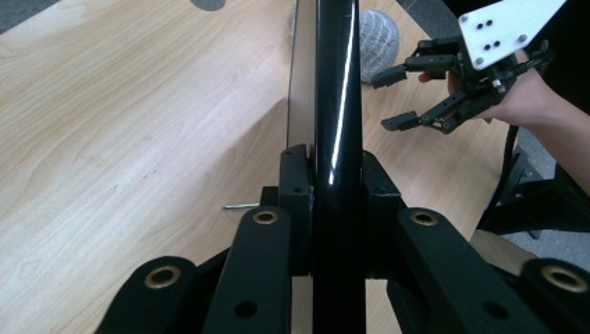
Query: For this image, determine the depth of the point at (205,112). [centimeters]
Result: about 35.8cm
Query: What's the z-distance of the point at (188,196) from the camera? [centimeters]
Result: about 33.3cm
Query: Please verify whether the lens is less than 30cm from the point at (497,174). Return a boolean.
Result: false
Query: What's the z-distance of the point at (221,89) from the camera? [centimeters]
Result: about 37.0cm
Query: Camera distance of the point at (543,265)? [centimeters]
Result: about 6.1cm
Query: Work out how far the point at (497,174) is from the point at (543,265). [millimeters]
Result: about 526mm
